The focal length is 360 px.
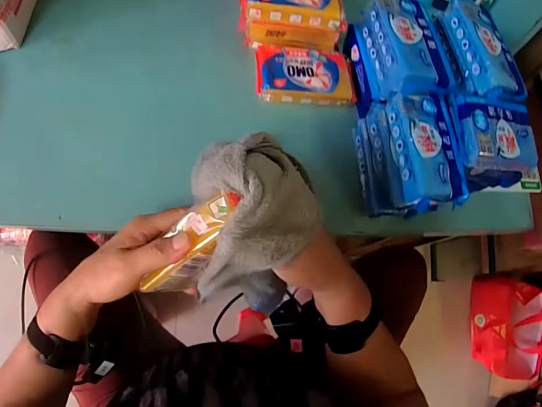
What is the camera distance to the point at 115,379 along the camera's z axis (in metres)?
0.42

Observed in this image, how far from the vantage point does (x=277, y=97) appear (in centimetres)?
41.3

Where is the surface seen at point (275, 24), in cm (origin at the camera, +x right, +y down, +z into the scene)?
(1.5, -20.3, 38.2)

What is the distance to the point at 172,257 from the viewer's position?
0.26m

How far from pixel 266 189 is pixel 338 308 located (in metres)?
0.13

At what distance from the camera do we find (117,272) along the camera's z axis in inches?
10.06

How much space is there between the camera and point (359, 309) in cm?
30.4

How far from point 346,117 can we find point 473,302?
1026 millimetres

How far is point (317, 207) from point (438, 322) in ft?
3.08

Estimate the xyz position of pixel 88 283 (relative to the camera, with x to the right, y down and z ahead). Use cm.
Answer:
(-14.5, 6.7, 26.2)

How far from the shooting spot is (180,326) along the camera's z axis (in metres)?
0.91

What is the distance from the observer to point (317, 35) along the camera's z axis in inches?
15.75

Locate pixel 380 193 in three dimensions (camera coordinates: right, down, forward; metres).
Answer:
(0.120, -0.010, 0.381)

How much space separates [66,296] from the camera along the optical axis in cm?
26.6

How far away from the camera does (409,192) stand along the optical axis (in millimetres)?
340

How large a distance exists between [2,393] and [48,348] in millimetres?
83
